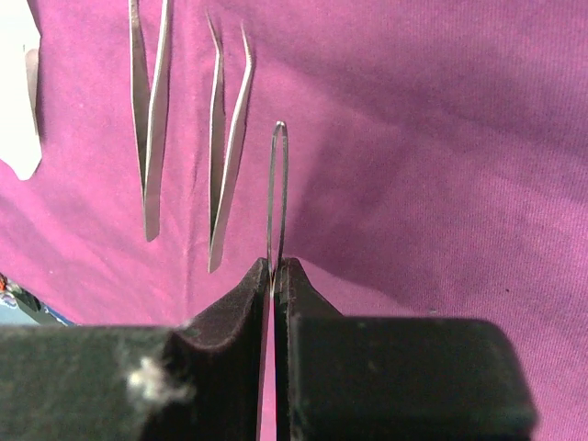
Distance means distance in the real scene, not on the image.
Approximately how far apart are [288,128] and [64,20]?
0.114 metres

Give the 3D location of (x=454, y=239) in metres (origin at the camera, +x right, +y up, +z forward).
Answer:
(0.053, -0.005, 0.120)

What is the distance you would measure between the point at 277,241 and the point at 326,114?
0.200 ft

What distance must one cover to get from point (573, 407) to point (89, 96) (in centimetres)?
24.0

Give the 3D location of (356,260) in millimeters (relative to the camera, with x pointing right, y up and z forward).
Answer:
(24, -15, 144)

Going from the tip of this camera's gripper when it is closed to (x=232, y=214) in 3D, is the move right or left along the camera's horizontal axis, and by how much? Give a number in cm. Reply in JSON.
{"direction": "left", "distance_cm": 2.0}

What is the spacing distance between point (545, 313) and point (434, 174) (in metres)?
0.059

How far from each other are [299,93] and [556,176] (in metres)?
0.079

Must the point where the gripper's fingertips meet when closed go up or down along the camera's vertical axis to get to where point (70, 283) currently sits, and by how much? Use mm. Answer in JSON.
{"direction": "down", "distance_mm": 33}

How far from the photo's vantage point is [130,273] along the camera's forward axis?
0.239 m

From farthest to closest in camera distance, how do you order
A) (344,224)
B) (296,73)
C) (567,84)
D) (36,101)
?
(36,101) > (344,224) > (296,73) > (567,84)

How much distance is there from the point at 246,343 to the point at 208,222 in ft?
0.363

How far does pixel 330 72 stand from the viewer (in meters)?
0.111

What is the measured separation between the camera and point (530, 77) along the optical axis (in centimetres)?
8.8

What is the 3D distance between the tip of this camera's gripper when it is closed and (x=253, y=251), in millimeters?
24

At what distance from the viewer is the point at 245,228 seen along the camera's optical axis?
165mm

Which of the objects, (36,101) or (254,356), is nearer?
(254,356)

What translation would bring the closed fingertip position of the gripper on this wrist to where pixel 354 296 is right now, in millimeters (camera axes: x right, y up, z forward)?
(33, -14, 5)

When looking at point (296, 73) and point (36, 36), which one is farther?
point (36, 36)

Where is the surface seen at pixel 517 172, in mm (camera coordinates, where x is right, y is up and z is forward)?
(63, 15, 101)

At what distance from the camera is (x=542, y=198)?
0.332 ft

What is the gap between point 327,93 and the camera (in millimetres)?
115

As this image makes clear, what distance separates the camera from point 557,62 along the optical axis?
8.4 centimetres

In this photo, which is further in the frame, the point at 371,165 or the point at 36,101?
the point at 36,101

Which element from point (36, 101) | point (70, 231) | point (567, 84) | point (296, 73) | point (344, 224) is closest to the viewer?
point (567, 84)

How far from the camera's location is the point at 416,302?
0.460 ft

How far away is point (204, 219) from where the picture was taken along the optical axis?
0.572 ft
